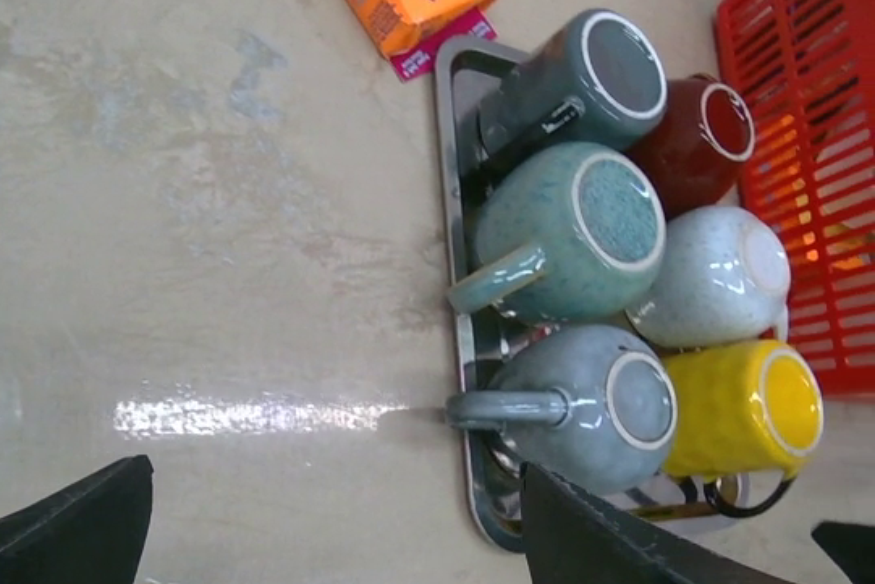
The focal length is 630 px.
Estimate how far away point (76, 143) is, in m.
0.313
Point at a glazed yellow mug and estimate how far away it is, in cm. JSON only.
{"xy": [751, 406], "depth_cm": 37.8}
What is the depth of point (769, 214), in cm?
53.1
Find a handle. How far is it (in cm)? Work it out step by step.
Location: (521, 266)
Edge pixels: (451, 304), (544, 255)
Apparent size = √((544 - 451)² + (304 - 255)²) = 105 px
True size ≈ 5.7 cm
Distance = focal length · true size / apparent size = 630 · 5.7 / 105 = 34.2 cm
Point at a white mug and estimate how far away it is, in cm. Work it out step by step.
Location: (718, 293)
Edge pixels: (703, 208), (711, 345)
Apparent size = √((711 - 703)² + (345 - 208)²) = 137 px
True size ≈ 9.1 cm
Distance = focal length · true size / apparent size = 630 · 9.1 / 137 = 41.8 cm
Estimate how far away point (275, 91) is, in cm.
37.0
